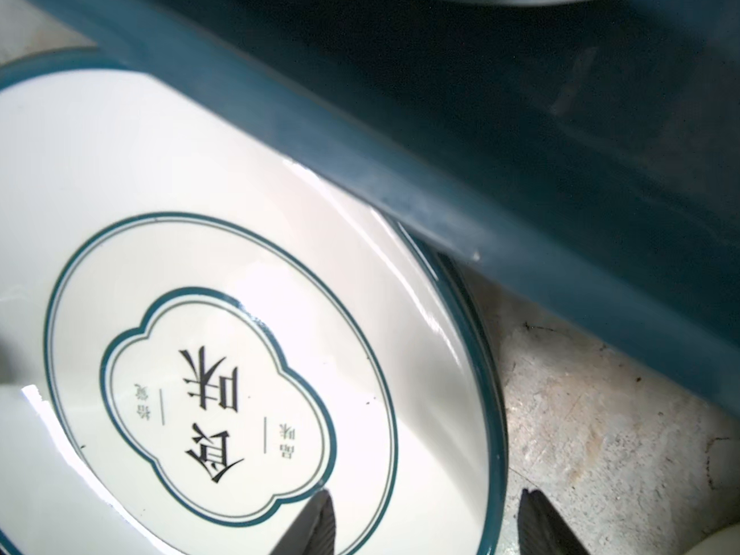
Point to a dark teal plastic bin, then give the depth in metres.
693,162, 0.09 m
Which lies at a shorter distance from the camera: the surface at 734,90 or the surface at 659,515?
the surface at 734,90
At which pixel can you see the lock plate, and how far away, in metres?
No lock plate in view, so I can't say.
